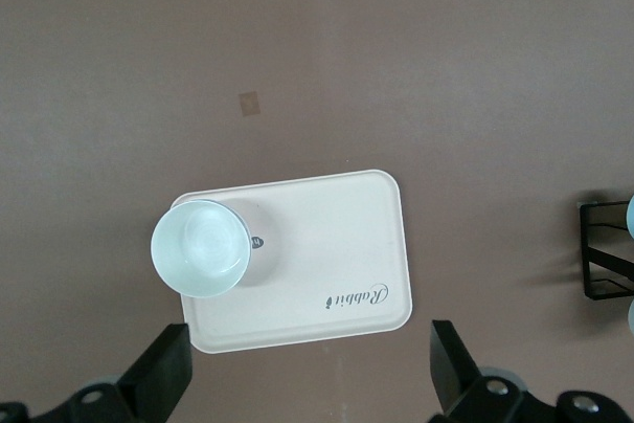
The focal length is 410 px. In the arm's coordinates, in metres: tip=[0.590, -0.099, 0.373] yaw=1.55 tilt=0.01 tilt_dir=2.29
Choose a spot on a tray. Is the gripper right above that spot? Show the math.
Tray: at (325, 255)
Going straight down, the gripper lands at: (328, 199)
Error right in the picture ≈ -0.005 m
Error up in the picture ≈ -0.076 m
Picture right, in the arm's axes = (cos(yaw), sin(yaw)) = (cos(1.55), sin(1.55)) = (0.021, 1.000)
Picture up, in the arm's axes = (-sin(yaw), cos(yaw)) = (-1.000, 0.021)
Move = error right × picture right + error up × picture up = -0.005 × (0.021, 1.000) + (-0.076) × (-1.000, 0.021) = (0.076, -0.007) m
New position = tip + move = (0.590, -0.099) + (0.076, -0.007) = (0.666, -0.106) m
Distance to move = √(0.076² + (-0.007)²) = 0.076 m
Lined up (within 0.02 m)? 0.076 ≥ 0.02, so no
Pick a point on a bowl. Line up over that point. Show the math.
Bowl: at (200, 247)
Going straight down, the gripper lands at: (328, 199)
Error right in the picture ≈ -0.169 m
Error up in the picture ≈ -0.058 m
Picture right, in the arm's axes = (cos(yaw), sin(yaw)) = (cos(1.55), sin(1.55)) = (0.021, 1.000)
Picture up, in the arm's axes = (-sin(yaw), cos(yaw)) = (-1.000, 0.021)
Move = error right × picture right + error up × picture up = -0.169 × (0.021, 1.000) + (-0.058) × (-1.000, 0.021) = (0.054, -0.170) m
New position = tip + move = (0.590, -0.099) + (0.054, -0.170) = (0.644, -0.269) m
Distance to move = √(0.054² + (-0.170)²) = 0.178 m
Lined up already (within 0.02 m)? 0.178 ≥ 0.02, so no
